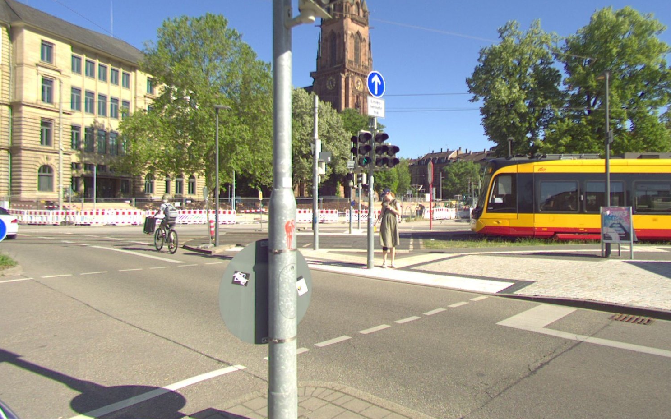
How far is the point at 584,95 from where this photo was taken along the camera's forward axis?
46.4 meters

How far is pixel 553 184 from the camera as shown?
63.5ft

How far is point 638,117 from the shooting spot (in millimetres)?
40965

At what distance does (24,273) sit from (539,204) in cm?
1629

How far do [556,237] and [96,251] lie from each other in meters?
16.4

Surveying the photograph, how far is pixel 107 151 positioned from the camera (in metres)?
58.1

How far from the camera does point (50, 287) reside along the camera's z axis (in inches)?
325

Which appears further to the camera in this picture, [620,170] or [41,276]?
[620,170]

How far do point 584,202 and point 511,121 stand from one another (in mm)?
30108

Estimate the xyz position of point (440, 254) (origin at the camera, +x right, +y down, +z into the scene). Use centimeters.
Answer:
(319, 131, 1349)

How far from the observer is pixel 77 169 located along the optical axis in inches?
2153

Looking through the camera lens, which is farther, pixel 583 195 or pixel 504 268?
pixel 583 195

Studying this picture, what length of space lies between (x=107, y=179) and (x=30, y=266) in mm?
49746

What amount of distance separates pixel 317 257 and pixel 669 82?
149 feet

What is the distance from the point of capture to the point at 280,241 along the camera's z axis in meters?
19.8

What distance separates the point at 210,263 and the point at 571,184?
51.2ft

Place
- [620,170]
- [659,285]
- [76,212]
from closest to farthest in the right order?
[659,285], [620,170], [76,212]

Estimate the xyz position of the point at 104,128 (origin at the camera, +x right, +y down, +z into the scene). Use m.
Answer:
(-28.81, -9.91, 57.71)

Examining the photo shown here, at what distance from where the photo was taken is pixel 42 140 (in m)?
53.5

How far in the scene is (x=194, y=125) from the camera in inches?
1825

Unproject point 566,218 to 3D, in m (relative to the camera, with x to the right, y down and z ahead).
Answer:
(8.98, 0.36, 17.05)

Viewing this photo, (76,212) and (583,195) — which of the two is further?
(76,212)

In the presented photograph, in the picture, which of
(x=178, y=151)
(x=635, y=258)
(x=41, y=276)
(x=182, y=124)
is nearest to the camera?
(x=41, y=276)
